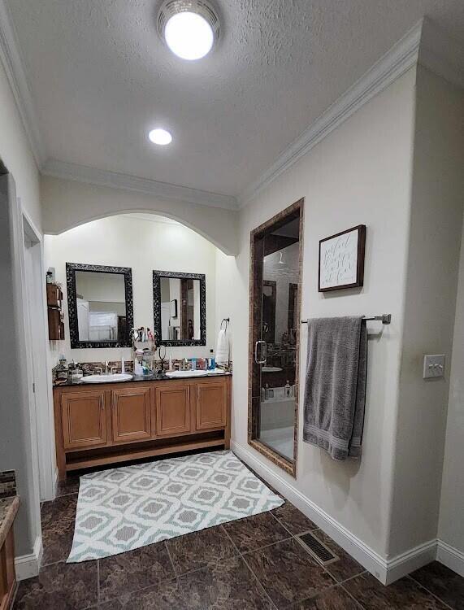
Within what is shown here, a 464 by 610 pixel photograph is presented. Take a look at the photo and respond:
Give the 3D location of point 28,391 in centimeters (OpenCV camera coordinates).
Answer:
(-114, 48, 156)

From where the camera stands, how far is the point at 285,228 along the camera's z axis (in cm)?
289

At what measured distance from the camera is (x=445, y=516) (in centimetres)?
159

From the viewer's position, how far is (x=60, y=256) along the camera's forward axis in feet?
9.89

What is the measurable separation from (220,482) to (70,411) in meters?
1.51

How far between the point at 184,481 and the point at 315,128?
117 inches

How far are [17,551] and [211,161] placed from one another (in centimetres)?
283

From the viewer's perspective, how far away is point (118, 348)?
3256 millimetres

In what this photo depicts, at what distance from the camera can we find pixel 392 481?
1450 millimetres

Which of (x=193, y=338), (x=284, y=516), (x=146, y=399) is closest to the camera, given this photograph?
(x=284, y=516)

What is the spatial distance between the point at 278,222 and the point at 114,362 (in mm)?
2374

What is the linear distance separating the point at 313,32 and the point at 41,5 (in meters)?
1.17

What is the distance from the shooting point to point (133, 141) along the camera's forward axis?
2061mm

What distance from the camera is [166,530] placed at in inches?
73.9

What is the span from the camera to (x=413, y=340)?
57.0 inches

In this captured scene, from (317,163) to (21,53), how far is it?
176 cm

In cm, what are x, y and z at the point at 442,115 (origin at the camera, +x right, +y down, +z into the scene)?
(109, -98, 145)

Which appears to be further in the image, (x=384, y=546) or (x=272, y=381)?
(x=272, y=381)

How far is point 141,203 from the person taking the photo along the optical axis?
2.70m

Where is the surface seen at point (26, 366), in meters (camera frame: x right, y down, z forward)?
(-1.14, 0.34, 1.55)

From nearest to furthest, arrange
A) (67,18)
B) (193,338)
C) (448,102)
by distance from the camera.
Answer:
(67,18) < (448,102) < (193,338)

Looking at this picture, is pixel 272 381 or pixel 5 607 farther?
pixel 272 381

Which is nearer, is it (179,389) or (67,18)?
(67,18)
